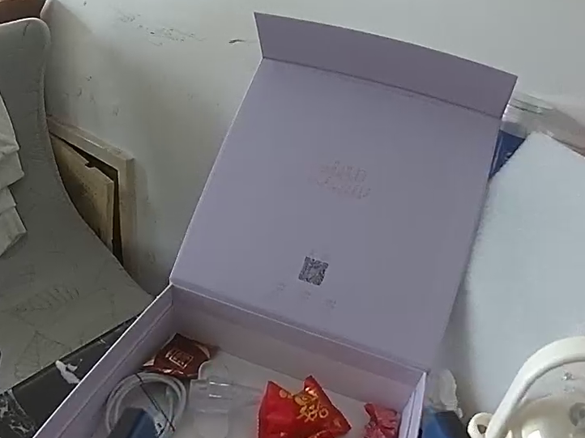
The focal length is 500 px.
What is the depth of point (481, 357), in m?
0.360
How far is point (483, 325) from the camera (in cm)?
36.1
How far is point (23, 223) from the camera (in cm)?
86.9
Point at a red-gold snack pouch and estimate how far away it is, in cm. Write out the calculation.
Pixel: (288, 417)
Opposite edges: (257, 420), (333, 404)
Apparent size = √((333 − 257)² + (420 − 404)²) = 78 px
Physical size ≈ 6.0 cm
Distance from the camera = focal length × physical size ÷ apparent size = 500 × 6.0 ÷ 78 = 38.5 cm
